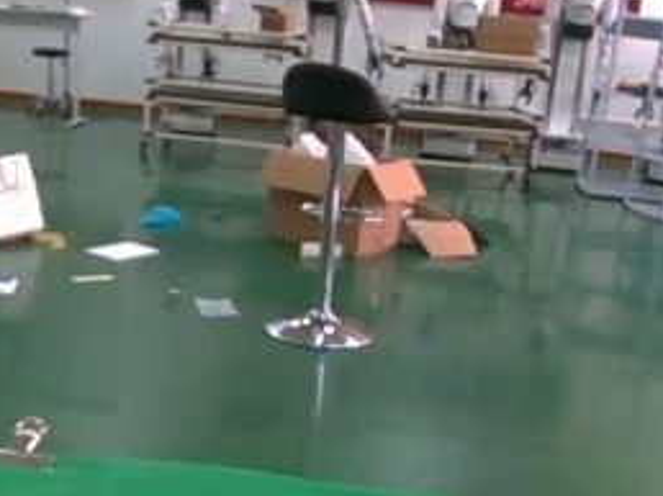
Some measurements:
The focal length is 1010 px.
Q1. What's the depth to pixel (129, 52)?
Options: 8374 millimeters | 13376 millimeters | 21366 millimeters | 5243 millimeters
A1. 5243 millimeters

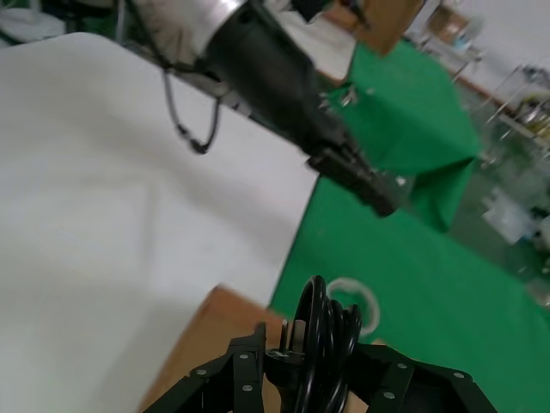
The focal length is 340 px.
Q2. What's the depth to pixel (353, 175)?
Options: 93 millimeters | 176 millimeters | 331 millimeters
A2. 331 millimeters

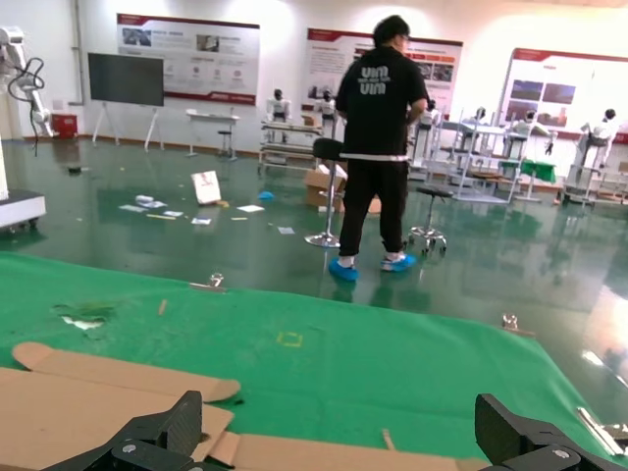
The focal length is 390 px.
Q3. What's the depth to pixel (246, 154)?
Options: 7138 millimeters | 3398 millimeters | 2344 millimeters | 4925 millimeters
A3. 4925 millimeters

